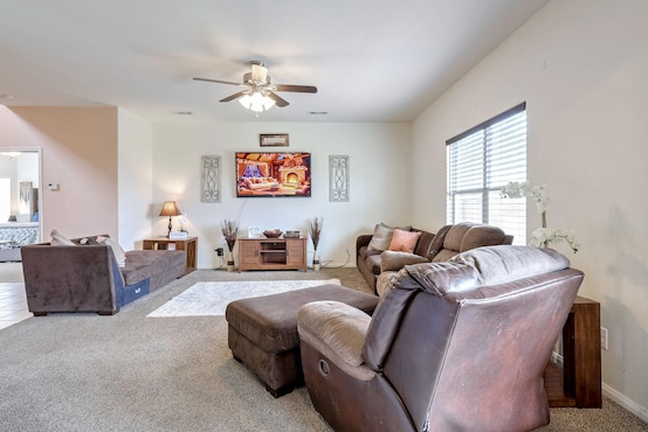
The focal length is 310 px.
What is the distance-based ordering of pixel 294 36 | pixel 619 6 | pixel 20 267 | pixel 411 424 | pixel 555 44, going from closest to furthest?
1. pixel 411 424
2. pixel 619 6
3. pixel 555 44
4. pixel 294 36
5. pixel 20 267

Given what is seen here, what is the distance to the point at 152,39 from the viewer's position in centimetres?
262

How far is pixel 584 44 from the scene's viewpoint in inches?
74.6

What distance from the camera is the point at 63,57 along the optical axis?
2986mm

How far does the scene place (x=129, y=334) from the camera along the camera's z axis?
277 centimetres

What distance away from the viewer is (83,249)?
10.4 ft

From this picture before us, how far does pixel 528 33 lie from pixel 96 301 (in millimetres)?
4624

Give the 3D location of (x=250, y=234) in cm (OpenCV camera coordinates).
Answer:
(-123, 30, 529)

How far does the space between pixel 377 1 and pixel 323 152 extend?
11.3 feet

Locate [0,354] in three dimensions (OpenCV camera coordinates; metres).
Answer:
(-2.48, 1.06, 2.44)

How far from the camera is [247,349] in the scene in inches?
82.2

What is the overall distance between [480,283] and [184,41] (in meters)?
2.93

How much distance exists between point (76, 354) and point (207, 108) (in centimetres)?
344

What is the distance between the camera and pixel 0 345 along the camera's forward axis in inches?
103

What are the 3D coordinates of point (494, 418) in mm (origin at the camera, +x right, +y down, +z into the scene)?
(695, 827, 1303)

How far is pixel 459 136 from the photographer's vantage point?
12.2ft

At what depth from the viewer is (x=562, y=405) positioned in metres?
1.71

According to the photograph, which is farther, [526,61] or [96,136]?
[96,136]

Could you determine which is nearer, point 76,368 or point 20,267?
point 76,368

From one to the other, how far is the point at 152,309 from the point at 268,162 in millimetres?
2976

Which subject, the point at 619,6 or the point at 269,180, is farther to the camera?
the point at 269,180

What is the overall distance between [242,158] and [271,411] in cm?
439

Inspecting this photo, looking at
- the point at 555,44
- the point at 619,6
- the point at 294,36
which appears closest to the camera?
the point at 619,6
